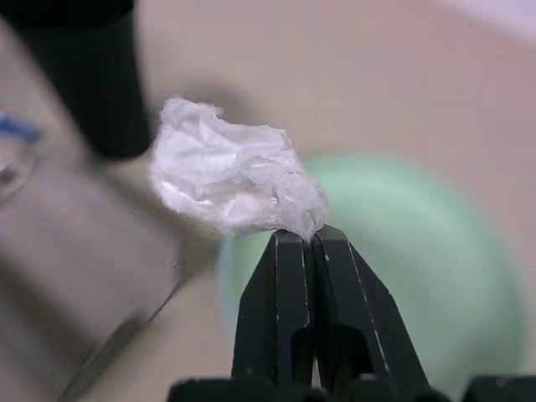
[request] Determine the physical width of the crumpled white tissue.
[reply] 3.8 cm
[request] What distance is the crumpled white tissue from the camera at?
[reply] 10.4 cm
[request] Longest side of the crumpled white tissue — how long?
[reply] 6.3 cm
